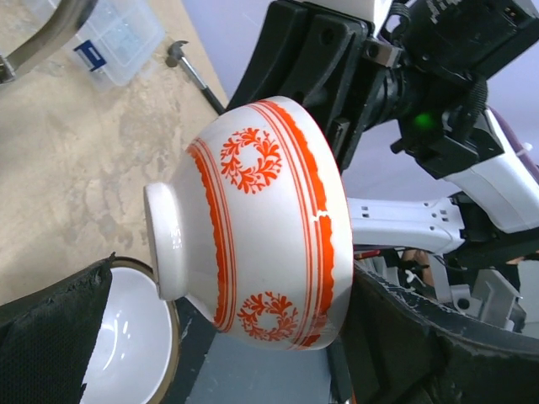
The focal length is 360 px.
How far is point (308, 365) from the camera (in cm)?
71.6
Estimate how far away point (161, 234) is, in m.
0.126
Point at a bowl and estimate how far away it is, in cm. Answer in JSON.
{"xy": [248, 215], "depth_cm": 11.5}
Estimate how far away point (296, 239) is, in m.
0.112
